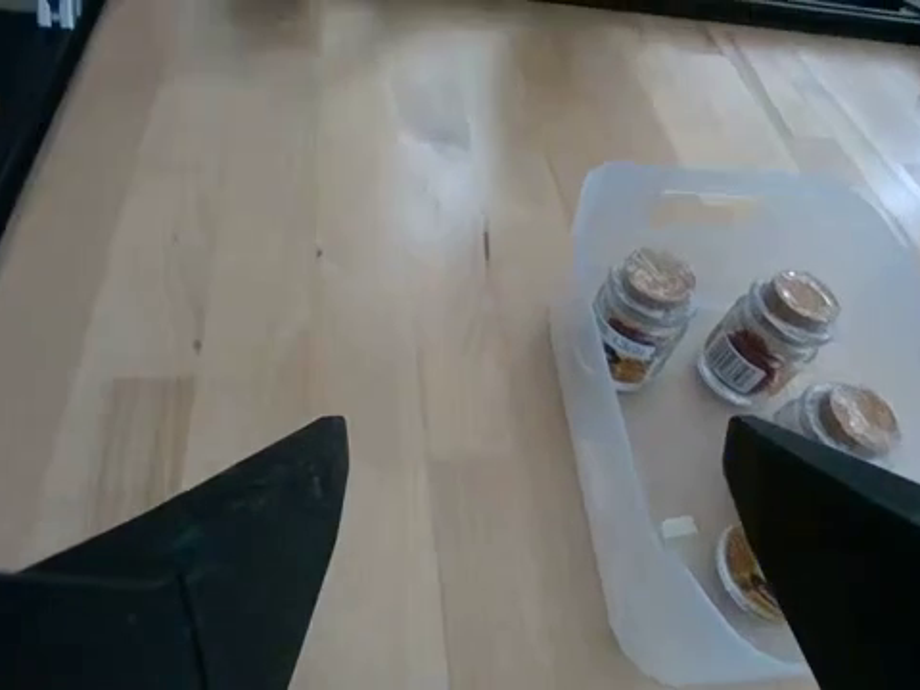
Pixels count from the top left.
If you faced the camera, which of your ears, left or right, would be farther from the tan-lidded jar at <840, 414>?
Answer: right
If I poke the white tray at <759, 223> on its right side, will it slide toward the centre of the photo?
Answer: yes
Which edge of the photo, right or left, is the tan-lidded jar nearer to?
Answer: right
